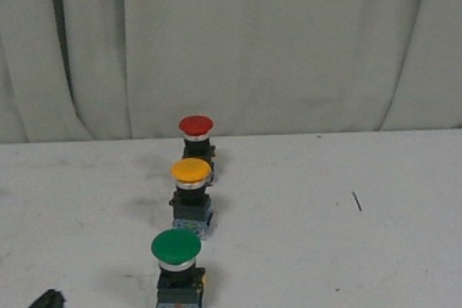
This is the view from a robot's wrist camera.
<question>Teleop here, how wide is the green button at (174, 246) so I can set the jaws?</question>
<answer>3.6cm.</answer>
